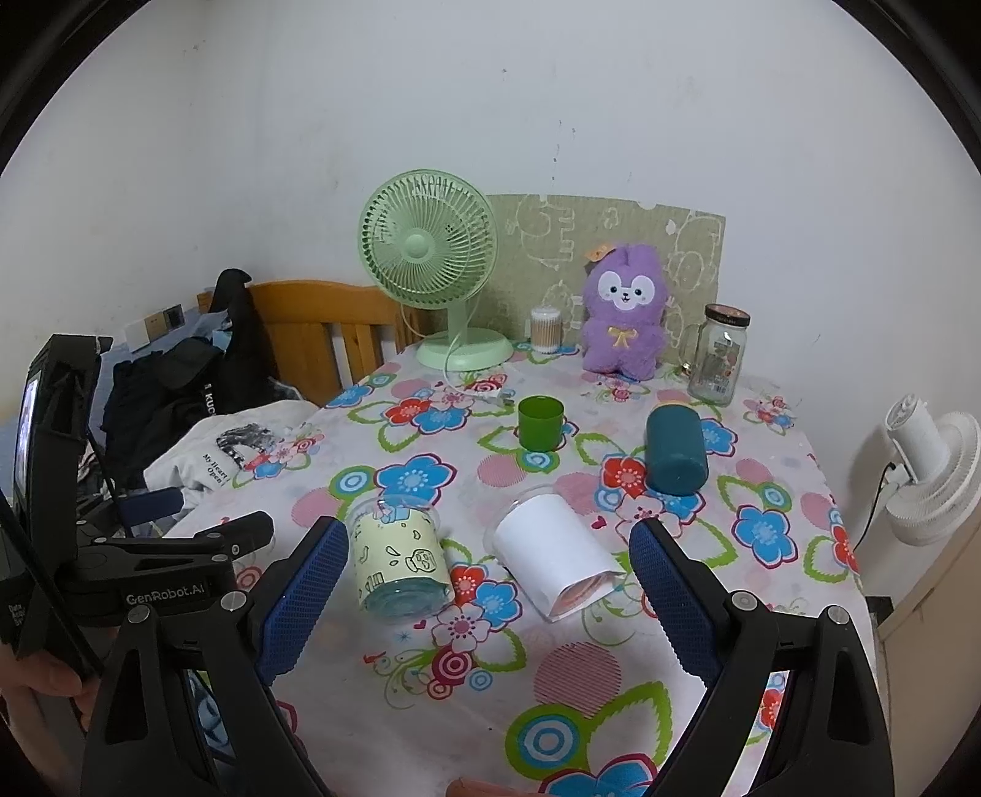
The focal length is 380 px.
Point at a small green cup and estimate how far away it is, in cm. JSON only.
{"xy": [539, 413], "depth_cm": 43.9}
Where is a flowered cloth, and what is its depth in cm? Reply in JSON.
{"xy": [577, 707], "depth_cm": 18.5}
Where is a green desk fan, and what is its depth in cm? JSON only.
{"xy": [427, 233], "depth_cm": 47.1}
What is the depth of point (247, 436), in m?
0.603
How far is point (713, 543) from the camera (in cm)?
28.9
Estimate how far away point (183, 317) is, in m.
1.027
